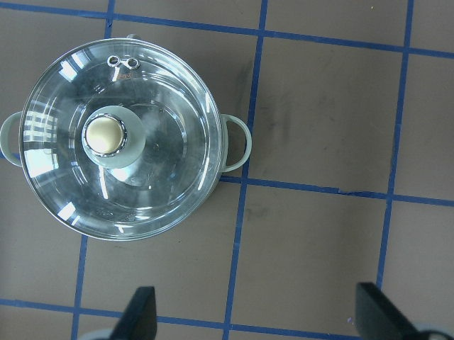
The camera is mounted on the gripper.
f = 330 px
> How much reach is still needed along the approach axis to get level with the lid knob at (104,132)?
18 centimetres
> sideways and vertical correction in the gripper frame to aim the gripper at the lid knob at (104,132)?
Left by 14 centimetres; up by 8 centimetres
